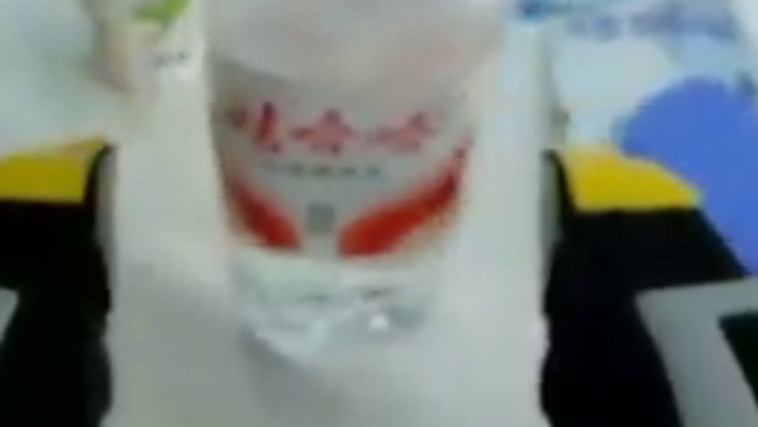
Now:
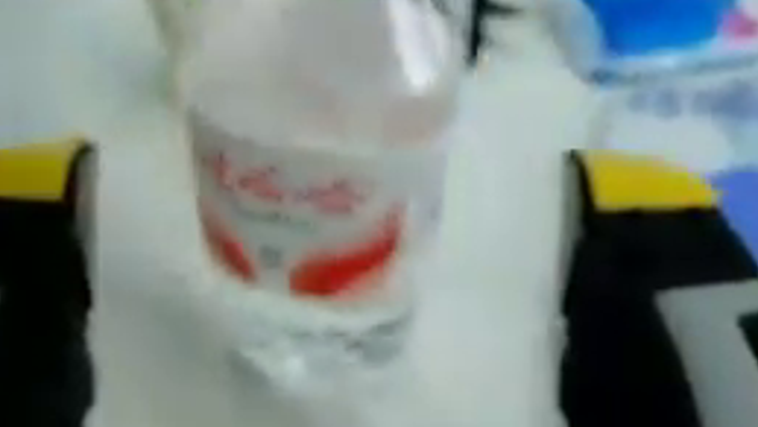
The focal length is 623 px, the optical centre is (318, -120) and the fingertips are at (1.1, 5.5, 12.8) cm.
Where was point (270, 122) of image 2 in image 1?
[324, 59]
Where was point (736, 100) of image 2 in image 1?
[670, 19]
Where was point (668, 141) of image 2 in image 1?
[612, 63]
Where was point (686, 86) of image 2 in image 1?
[619, 10]
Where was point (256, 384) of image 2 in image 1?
[273, 364]
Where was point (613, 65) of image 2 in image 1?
out of view
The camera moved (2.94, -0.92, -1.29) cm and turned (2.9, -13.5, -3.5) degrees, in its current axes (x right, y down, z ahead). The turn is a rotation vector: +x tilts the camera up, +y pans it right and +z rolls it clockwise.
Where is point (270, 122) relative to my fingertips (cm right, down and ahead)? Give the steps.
Match in image 1: (324, 59)
Lens distortion: small
Corrected for the turn = (324, 59) rotated by (-2.9, 13.5, 3.5) degrees = (463, 104)
Disparity in x = 463 - 270 = 193 px
Pixels from centre = 463 - 318 = 145 px
Depth = (focal length × move right - pixels from centre × move ahead) / disparity = (623 × 2.94 - 145 × (-1.29)) / 193 = (1831.62 - (-187.05)) / 193 = 2018.67 / 193 = 10.5 cm
Right of the camera ≈ -0.9 cm
Down from the camera ≈ 4.3 cm
Offset = (right, down, depth) - fingertips = (-0.9, 4.3, 10.5) - (1.1, 5.5, 12.8) = (-2.0, -1.2, -2.3) cm
Is that point where the fingertips would close? maybe
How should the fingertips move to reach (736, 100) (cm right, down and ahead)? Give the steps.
Match in image 1: (670, 19)
Lens distortion: too large to triangulate
Estimated depth ≈ 21.9 cm
Right of the camera ≈ 18.6 cm
Down from the camera ≈ 9.8 cm
Offset = (right, down, depth) - fingertips = (18.6, 9.8, 21.9) - (1.1, 5.5, 12.8) = (17.5, 4.3, 9.1) cm
Is that point where the fingertips would close? no
